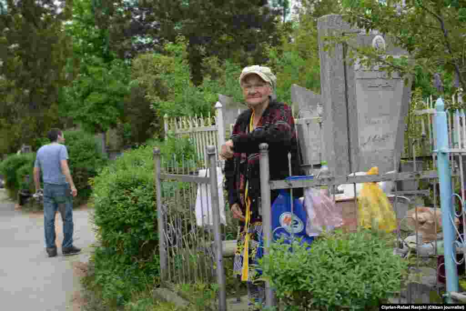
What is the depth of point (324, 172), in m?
3.710
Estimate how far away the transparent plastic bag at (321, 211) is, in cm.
365.6
